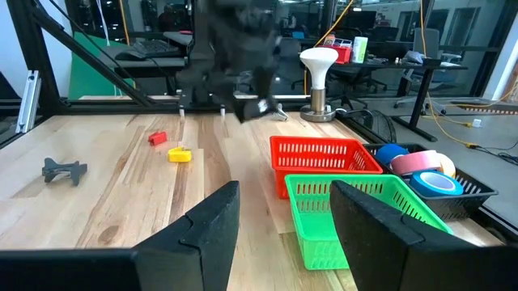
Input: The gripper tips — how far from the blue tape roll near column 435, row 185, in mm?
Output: 322 millimetres
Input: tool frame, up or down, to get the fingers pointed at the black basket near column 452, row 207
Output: down
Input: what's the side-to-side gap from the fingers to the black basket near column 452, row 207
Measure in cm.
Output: 23.2 centimetres to the right
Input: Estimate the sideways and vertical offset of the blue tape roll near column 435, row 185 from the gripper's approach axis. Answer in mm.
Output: 217 millimetres to the right and 114 millimetres down
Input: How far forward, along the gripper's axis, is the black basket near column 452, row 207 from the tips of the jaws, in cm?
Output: 19.0 centimetres
